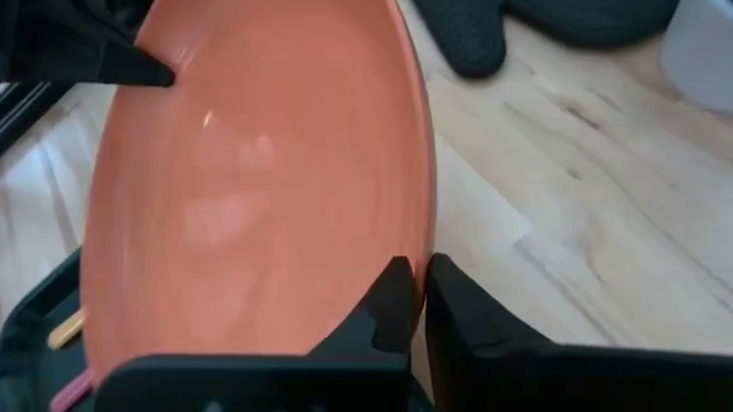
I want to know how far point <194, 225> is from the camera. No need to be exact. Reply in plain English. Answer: In camera coordinates, point <194, 225> has a depth of 21 cm.
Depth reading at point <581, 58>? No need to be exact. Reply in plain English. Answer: Seen from the camera, point <581, 58> lies at a depth of 30 cm.
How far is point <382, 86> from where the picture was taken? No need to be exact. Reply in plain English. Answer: The distance between the lens and point <382, 86> is 14 cm.
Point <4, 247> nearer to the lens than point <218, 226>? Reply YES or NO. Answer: NO.
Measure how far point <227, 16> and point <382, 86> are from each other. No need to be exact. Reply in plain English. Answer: Measured point to point, point <227, 16> and point <382, 86> are 12 cm apart.
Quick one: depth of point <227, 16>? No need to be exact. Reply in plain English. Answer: Point <227, 16> appears at a camera distance of 21 cm.
